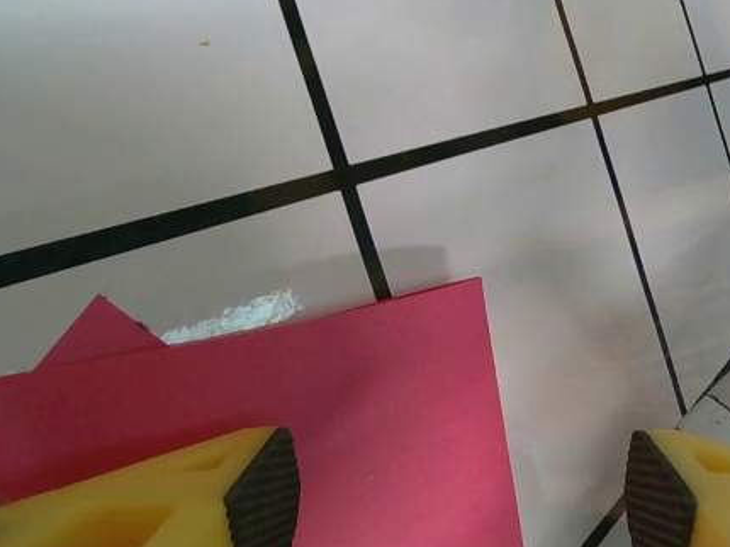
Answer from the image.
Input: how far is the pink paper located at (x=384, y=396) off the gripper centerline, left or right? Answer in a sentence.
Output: Compared with the fingertips, the pink paper located at (x=384, y=396) sits off to the side by 14 millimetres to the left.
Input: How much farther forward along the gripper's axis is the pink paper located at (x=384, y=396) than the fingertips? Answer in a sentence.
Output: The forward distance from the fingertips along the tool axis to the pink paper located at (x=384, y=396) is 26 millimetres.
